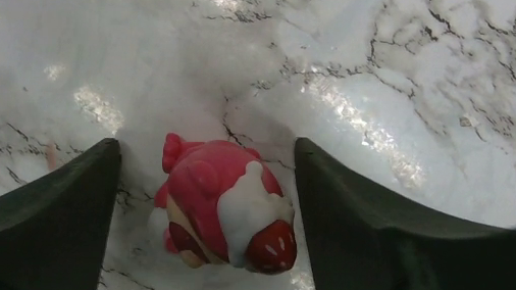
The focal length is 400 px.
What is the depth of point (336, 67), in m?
0.15
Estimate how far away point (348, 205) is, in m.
0.08
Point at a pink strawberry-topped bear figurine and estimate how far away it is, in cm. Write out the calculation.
Location: (229, 210)
Opposite edges: (222, 262), (233, 143)
Span in pixels = √((233 - 222)² + (262 - 143)²) = 120 px
Actual span ≈ 3.7 cm
Depth = focal length × actual span / span in pixels = 400 × 3.7 / 120 = 12.3 cm
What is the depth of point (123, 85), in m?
0.15
